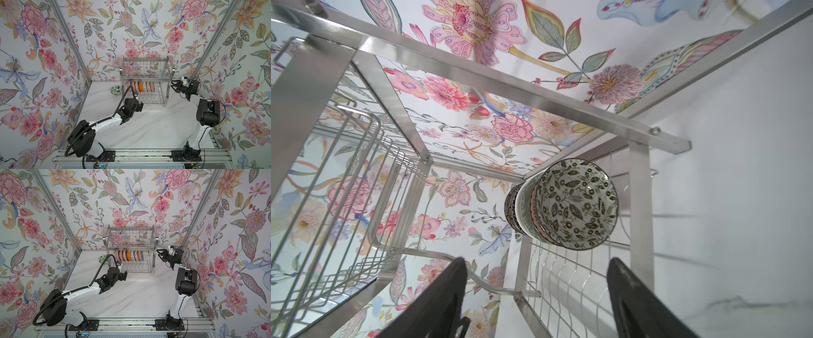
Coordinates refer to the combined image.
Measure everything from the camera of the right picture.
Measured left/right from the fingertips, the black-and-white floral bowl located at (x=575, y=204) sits 6.2 centimeters right.
